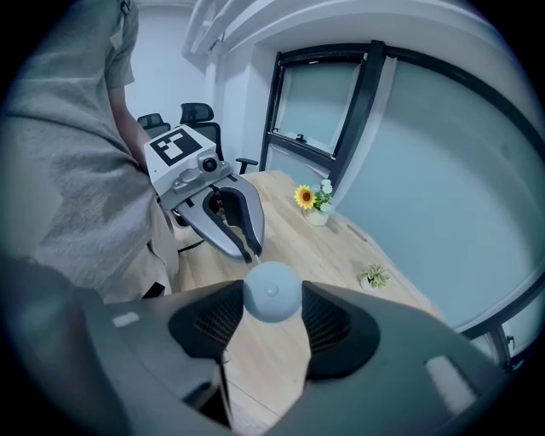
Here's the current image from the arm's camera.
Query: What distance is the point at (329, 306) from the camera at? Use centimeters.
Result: 5.9
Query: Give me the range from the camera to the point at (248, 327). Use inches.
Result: 9.6
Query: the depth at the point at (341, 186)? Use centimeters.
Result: 89.8
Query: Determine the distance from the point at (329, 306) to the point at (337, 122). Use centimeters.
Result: 108.9
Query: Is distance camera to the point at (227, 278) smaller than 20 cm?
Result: No.
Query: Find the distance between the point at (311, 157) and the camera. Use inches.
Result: 37.6
